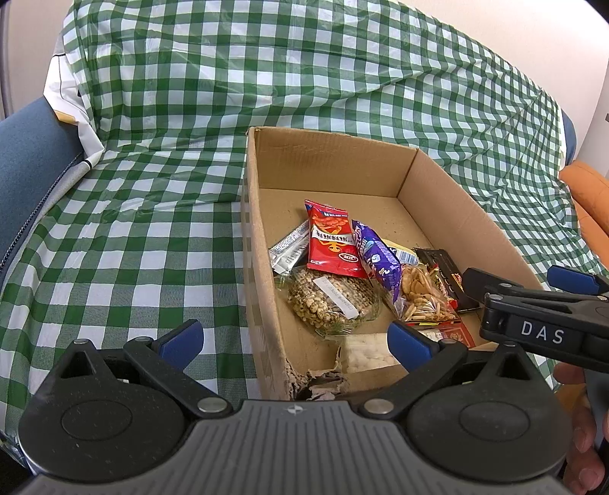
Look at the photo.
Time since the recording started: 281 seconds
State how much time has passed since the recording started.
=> 281 seconds
Nearer to camera: pixel [217, 255], or pixel [121, 279]?
=> pixel [121, 279]
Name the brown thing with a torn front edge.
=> A cardboard box
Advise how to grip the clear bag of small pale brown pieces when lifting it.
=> Grip it gently so the thin plastic doesn't tear and spill its contents.
Can you see whether the open cardboard box seen at [263, 267] or the checked cloth seen at [133, 248] is farther from the camera?
=> the checked cloth
Distance of the red packet seen at [332, 240] from the lens?
=> approximately 0.326 metres
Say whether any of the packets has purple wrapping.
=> Yes, one of the packets has purple wrapping.
Give me the direct distance from the open cardboard box seen at [263, 267] to the checked cloth seen at [133, 248].
=> approximately 0.254 metres
